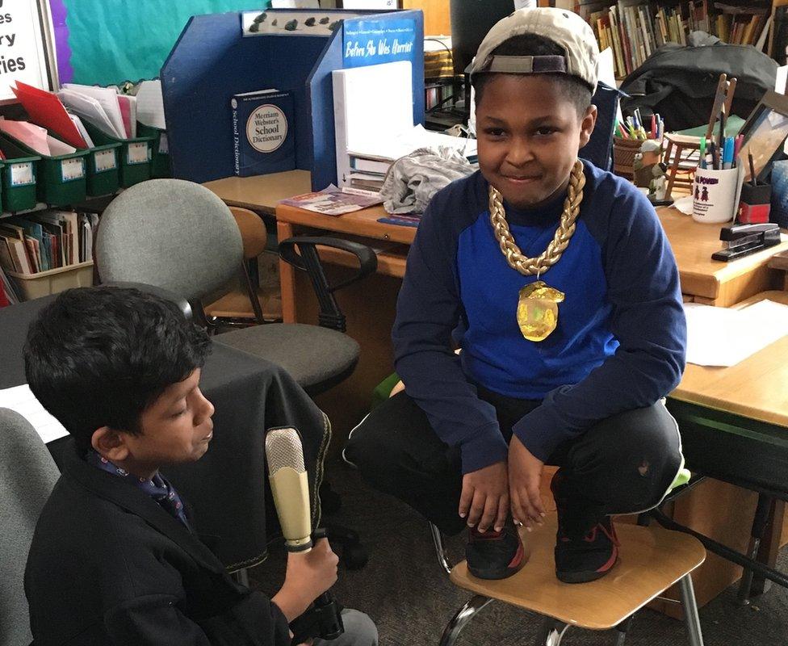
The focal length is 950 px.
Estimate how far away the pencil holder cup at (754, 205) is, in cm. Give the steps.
Endpoints: (754, 182), (754, 224)
Actual size ≈ 8.9 cm
Size in the image = 224 - 182 = 42 px
Depth = focal length * actual size / size in the image = 950 * 8.9 / 42 = 201.3 cm
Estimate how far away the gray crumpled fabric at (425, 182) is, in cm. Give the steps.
Endpoints: (385, 211), (459, 151)
Actual size ≈ 24.2 cm
Size in the image = sqrt((459 - 385)^2 + (211 - 151)^2) = 95 px
Depth = focal length * actual size / size in the image = 950 * 24.2 / 95 = 242.0 cm
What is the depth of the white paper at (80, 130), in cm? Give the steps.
Endpoints: (72, 114), (92, 148)
Actual size ≈ 13.1 cm
Size in the image = sqrt((92 - 72)^2 + (148 - 114)^2) = 39 px
Depth = focal length * actual size / size in the image = 950 * 13.1 / 39 = 319.1 cm
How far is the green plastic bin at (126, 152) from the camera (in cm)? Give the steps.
Endpoints: (93, 140), (155, 140)
Actual size ≈ 21.2 cm
Size in the image = 155 - 93 = 62 px
Depth = focal length * actual size / size in the image = 950 * 21.2 / 62 = 324.8 cm
